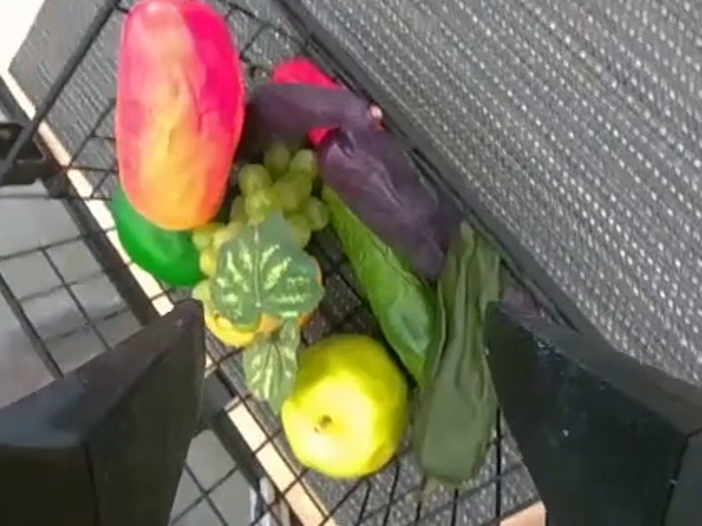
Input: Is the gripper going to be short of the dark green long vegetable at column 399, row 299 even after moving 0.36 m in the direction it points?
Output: No.
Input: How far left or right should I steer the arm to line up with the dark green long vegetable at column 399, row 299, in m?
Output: It comes to 0.041 m right.
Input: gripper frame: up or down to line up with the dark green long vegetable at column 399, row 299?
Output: It's down.
